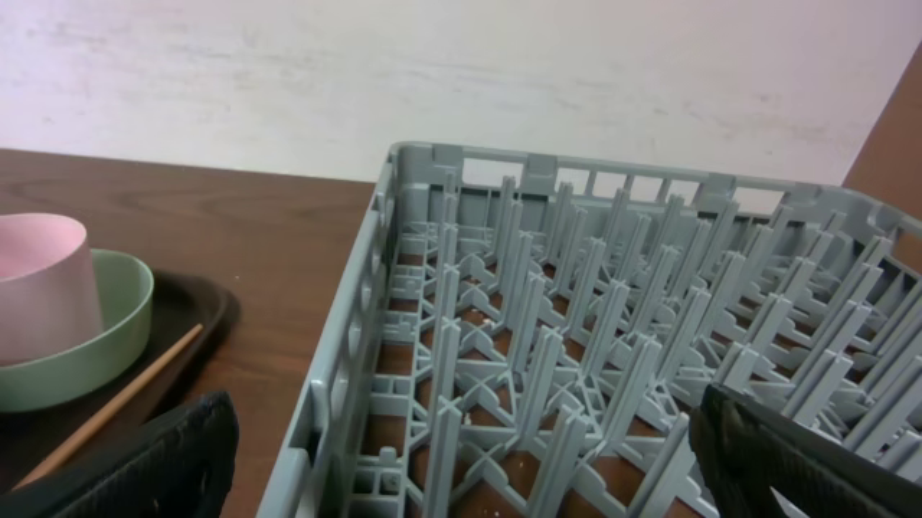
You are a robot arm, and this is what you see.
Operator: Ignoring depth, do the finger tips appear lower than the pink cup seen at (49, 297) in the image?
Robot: Yes.
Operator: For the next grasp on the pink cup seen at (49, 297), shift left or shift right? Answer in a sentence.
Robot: To reach the pink cup seen at (49, 297), the hand has to go left.
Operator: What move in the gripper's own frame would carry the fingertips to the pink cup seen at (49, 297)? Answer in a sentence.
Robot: The hand-frame displacement from the fingertips to the pink cup seen at (49, 297) is 8.6 in to the left, 2.0 in down and 5.6 in forward.
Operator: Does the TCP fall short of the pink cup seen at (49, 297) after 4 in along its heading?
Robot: yes
